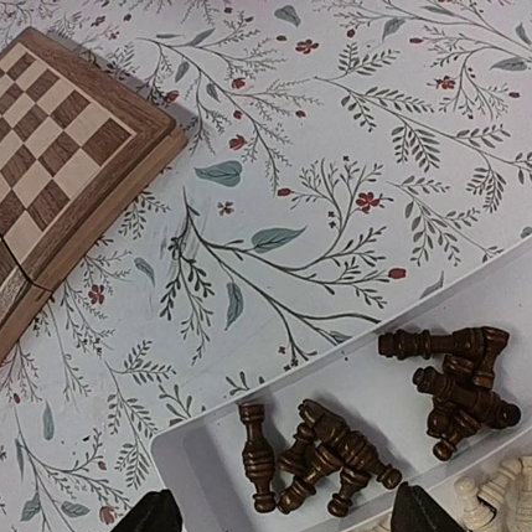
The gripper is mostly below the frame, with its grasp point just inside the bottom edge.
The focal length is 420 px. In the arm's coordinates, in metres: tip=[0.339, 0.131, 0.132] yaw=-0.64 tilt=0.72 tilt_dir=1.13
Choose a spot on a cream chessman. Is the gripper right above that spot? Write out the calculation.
Cream chessman: pixel (514, 514)
Where the gripper would land: (320, 456)
Offset right in the picture ≈ 0.102 m
Offset up in the picture ≈ -0.041 m
Picture right, in the arm's axes = (cos(yaw), sin(yaw)) = (cos(-0.64), sin(-0.64)) = (0.802, -0.597)
Picture up, in the arm's axes = (-sin(yaw), cos(yaw)) = (0.597, 0.802)
Move = offset right × picture right + offset up × picture up = 0.102 × (0.802, -0.597) + (-0.041) × (0.597, 0.802) = (0.057, -0.094) m
New position = tip + move = (0.339, 0.131) + (0.057, -0.094) = (0.396, 0.037) m
Length of the move = √(0.057² + (-0.094)²) = 0.110 m
Lined up (within 0.02 m)? 0.110 ≥ 0.02, so no
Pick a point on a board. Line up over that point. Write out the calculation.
Board: pixel (47, 145)
Where the gripper would land: (320, 456)
Offset right in the picture ≈ -0.193 m
Offset up in the picture ≈ 0.209 m
Picture right, in the arm's axes = (cos(yaw), sin(yaw)) = (cos(-0.64), sin(-0.64)) = (0.802, -0.597)
Picture up, in the arm's axes = (-sin(yaw), cos(yaw)) = (0.597, 0.802)
Move = offset right × picture right + offset up × picture up = -0.193 × (0.802, -0.597) + 0.209 × (0.597, 0.802) = (-0.030, 0.283) m
New position = tip + move = (0.339, 0.131) + (-0.030, 0.283) = (0.309, 0.414) m
Length of the move = √((-0.030)² + 0.283²) = 0.285 m
Already lined up (within 0.02 m)? 0.285 ≥ 0.02, so no
